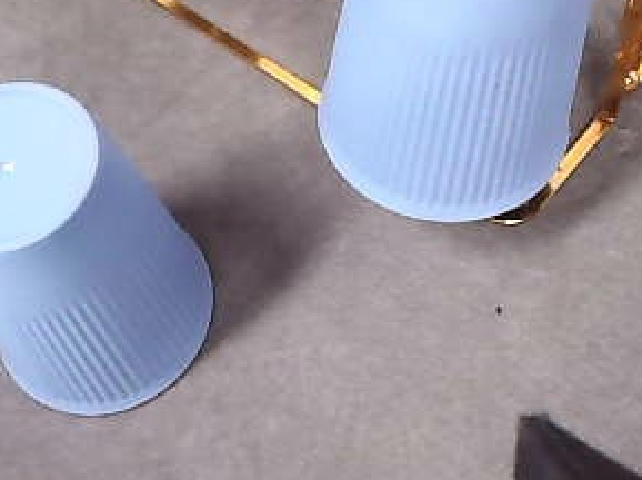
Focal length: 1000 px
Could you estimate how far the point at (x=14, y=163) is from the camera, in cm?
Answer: 27.5 centimeters
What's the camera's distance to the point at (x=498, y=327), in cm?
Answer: 35.6 centimeters
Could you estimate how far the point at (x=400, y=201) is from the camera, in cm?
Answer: 31.3 centimeters
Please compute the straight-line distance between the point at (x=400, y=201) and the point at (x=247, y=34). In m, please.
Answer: 0.141 meters
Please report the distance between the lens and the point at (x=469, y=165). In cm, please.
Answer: 29.8 centimeters
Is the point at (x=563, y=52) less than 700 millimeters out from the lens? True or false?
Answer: true
